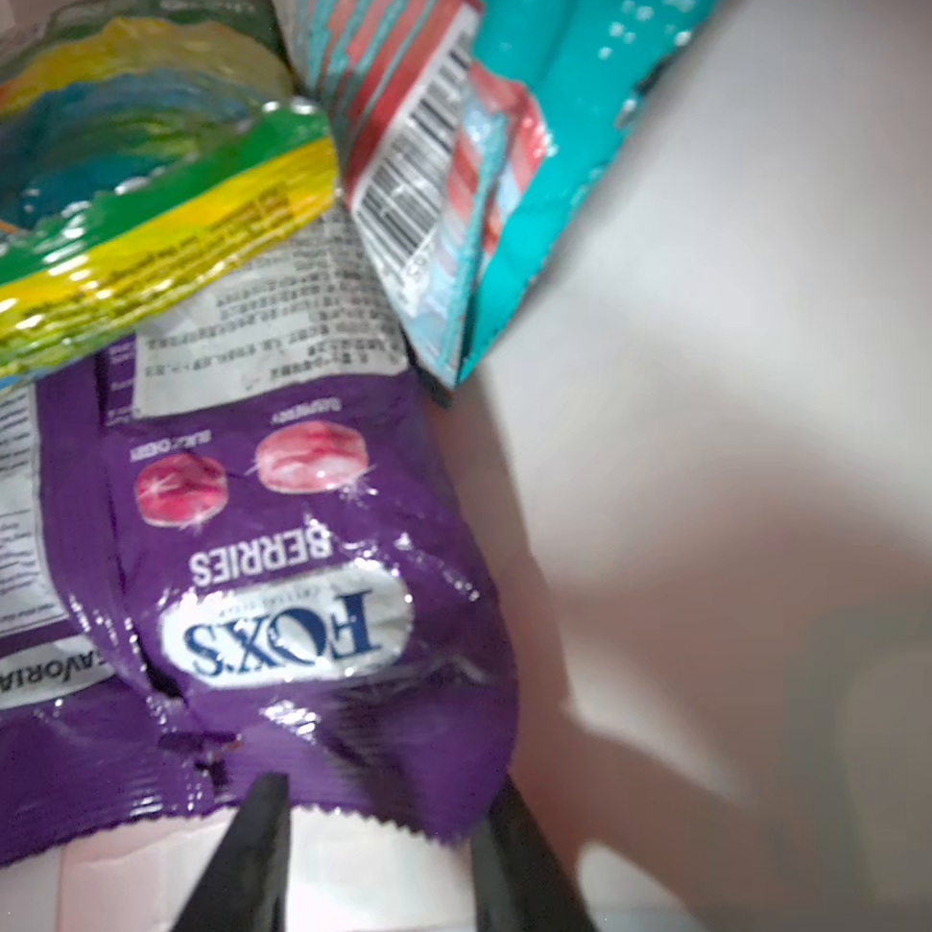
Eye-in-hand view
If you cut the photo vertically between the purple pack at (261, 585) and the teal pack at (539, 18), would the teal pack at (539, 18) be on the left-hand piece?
no

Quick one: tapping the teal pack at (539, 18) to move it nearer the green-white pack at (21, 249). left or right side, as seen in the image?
right

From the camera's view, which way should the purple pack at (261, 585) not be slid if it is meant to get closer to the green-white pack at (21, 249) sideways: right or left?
right

